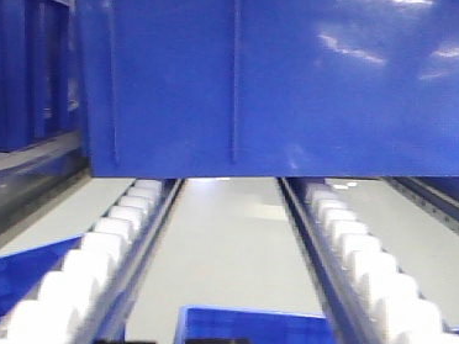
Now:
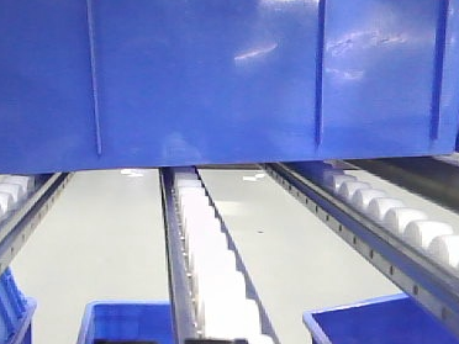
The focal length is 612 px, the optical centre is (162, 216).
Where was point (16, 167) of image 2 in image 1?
[149, 171]
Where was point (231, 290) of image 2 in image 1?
[426, 321]
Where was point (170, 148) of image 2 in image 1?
[308, 158]
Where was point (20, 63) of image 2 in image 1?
[161, 67]
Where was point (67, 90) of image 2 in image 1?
[206, 95]
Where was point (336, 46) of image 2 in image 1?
out of view
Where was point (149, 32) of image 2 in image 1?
[297, 37]
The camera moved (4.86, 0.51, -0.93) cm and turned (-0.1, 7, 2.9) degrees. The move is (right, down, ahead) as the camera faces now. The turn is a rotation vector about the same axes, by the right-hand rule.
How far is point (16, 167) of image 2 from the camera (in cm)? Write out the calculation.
Match in image 1: (149, 171)
Lens distortion: small
Without the rotation = (149, 171) rotated by (0.1, -7, -2.9) degrees = (71, 172)
Parallax in x = 71 - 16 = 55 px
Pixels from centre = 71 - 162 = -91 px
Depth = (focal length * move right - pixels from centre * move ahead) / parallax = (612 * 4.86 - (-91) * (-0.93)) / 55 = (2974.32 - 84.63) / 55 = 2889.69 / 55 = 52.5 cm
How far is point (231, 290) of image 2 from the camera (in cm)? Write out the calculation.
Match in image 1: (426, 321)
Lens distortion: small
Without the rotation = (426, 321) rotated by (0.1, -7, -2.9) degrees = (346, 304)
Parallax in x = 346 - 231 = 115 px
Pixels from centre = 346 - 162 = 184 px
Depth = (focal length * move right - pixels from centre * move ahead) / parallax = (612 * 4.86 - 184 * (-0.93)) / 115 = (2974.32 - (-171.12)) / 115 = 3145.44 / 115 = 27.4 cm
